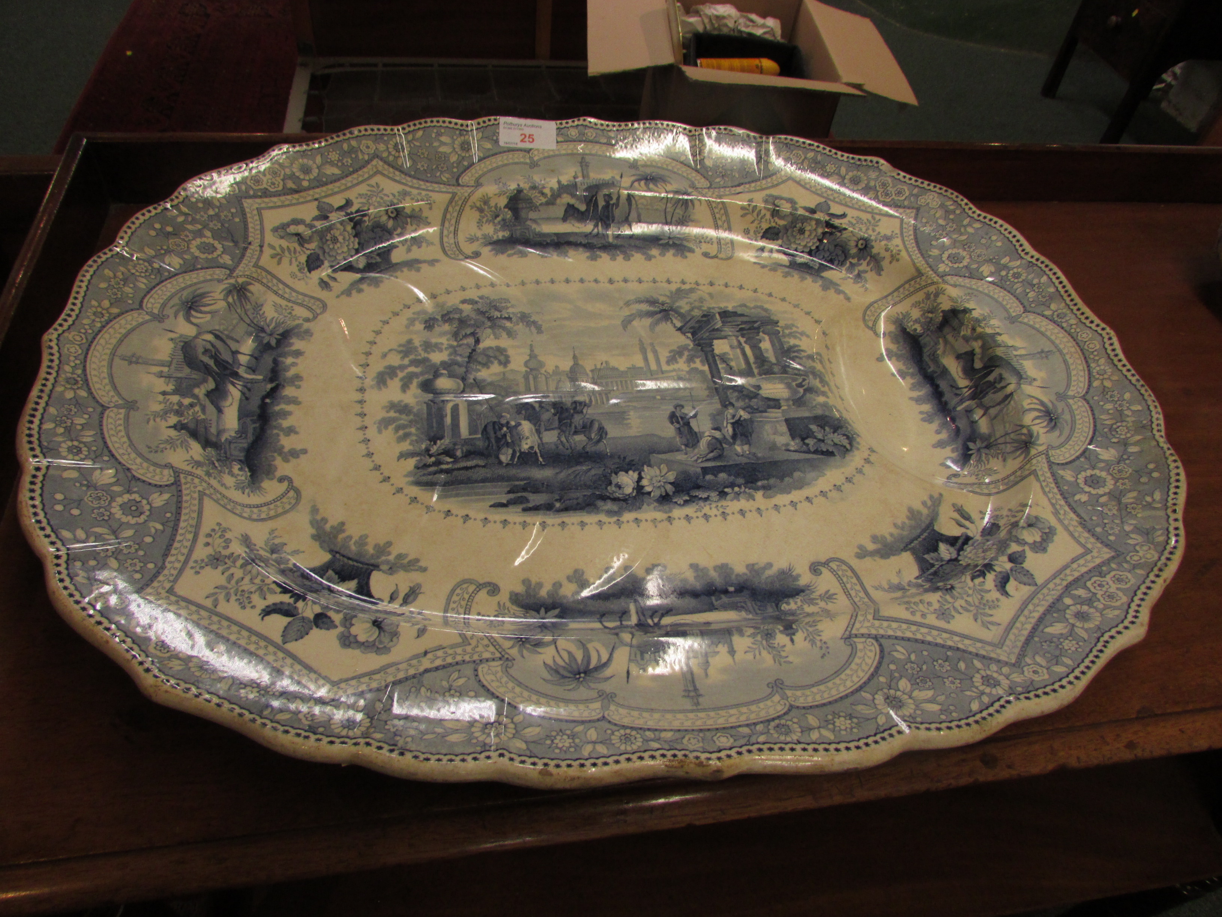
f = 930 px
The estimated length of the large oval transferware platter located at (x=594, y=461) is 52.0 centimeters.
